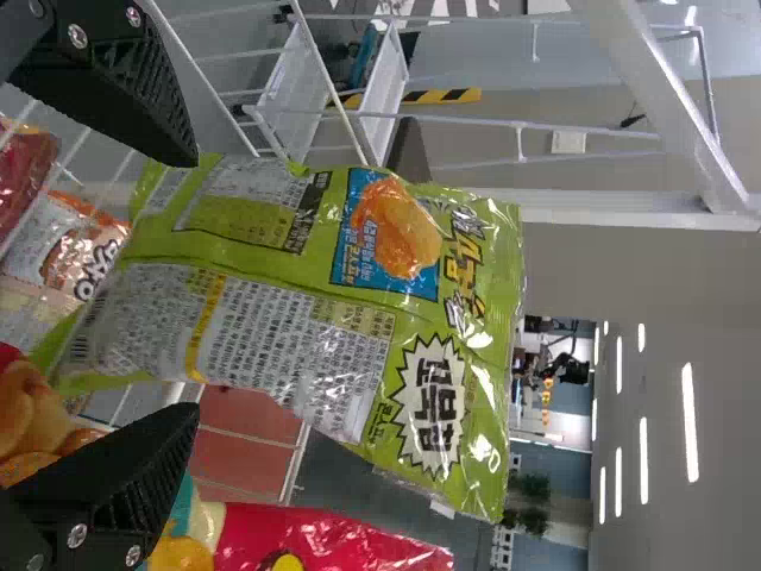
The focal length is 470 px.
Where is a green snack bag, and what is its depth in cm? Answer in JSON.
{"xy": [272, 297], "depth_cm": 19.5}
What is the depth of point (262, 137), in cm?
189.3
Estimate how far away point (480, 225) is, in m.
0.235
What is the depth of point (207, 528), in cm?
17.0
